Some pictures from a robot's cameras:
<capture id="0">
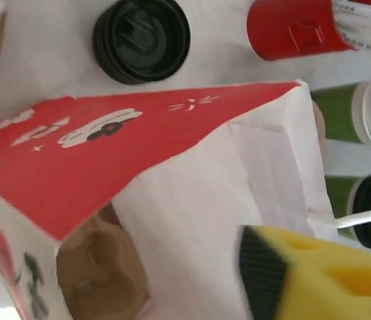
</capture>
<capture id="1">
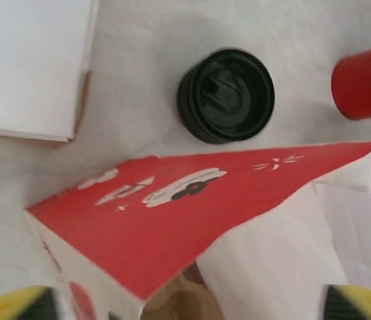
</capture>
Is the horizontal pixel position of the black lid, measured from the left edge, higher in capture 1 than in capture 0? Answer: Yes.
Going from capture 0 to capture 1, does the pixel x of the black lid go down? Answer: No.
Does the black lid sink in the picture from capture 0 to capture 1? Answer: Yes.
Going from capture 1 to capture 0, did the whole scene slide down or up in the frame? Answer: Up.
